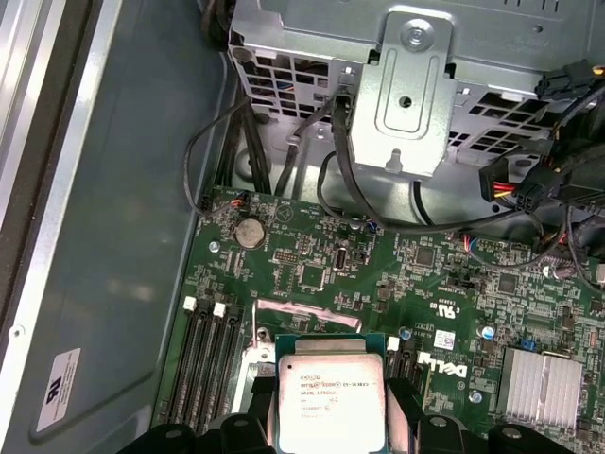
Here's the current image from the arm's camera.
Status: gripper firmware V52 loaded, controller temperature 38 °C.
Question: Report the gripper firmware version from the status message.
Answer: V52

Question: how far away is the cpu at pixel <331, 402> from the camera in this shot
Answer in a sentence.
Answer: Measured from the camera, the cpu at pixel <331, 402> is 15.0 centimetres away.

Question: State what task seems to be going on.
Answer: Installing or removing a processor

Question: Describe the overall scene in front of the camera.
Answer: An open grey computer chassis holds a green circuit board with memory slots, a coin cell battery and a finned heatsink. Black cables run in front of a perforated metal structure at the top. Black gripper fingers at the bottom hold a processor over the board.

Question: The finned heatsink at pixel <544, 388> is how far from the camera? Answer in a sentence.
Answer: The camera is separated from the finned heatsink at pixel <544, 388> by 24.0 centimetres.

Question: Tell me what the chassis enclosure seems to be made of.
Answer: It seems to be made of sheet metal.

